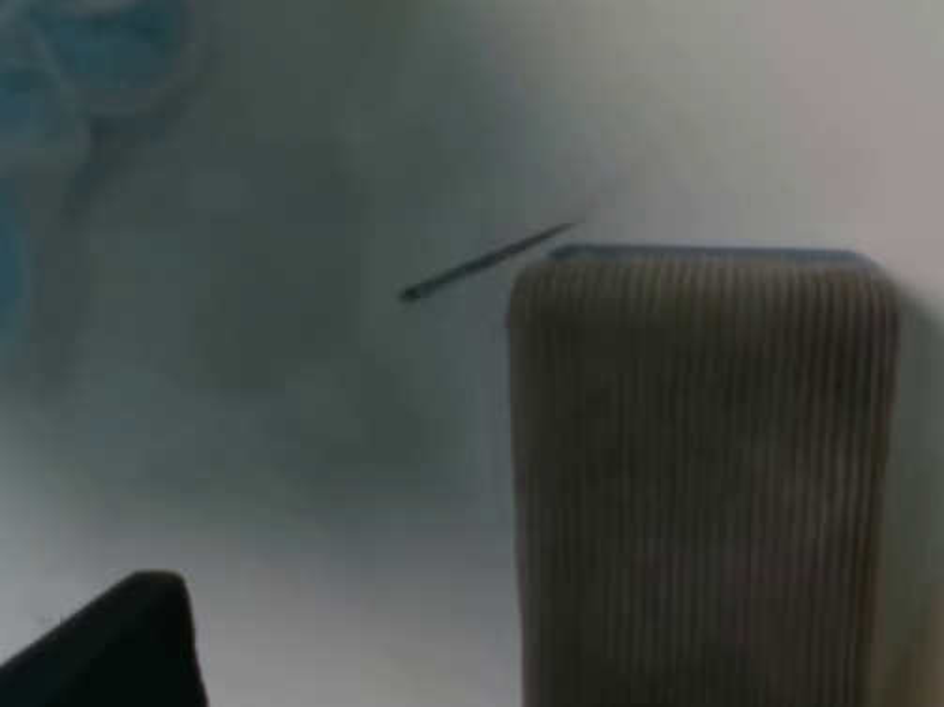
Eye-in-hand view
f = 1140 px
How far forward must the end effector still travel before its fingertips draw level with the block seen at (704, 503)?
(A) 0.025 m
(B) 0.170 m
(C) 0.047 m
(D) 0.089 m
C
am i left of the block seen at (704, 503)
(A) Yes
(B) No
A
